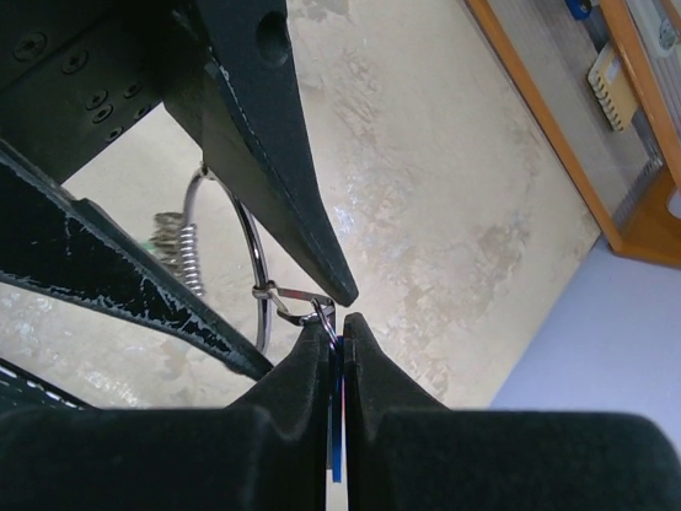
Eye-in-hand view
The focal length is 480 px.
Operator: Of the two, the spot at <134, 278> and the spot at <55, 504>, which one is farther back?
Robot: spot at <134, 278>
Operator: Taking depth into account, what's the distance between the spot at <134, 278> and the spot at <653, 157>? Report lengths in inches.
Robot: 33.9
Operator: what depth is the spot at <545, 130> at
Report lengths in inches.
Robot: 24.6
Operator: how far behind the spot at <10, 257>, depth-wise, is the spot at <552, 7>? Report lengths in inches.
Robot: 21.0
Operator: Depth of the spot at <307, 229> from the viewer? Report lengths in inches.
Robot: 4.6
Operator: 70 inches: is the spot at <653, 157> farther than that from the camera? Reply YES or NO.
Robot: NO.
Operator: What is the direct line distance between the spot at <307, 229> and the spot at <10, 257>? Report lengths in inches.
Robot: 2.4
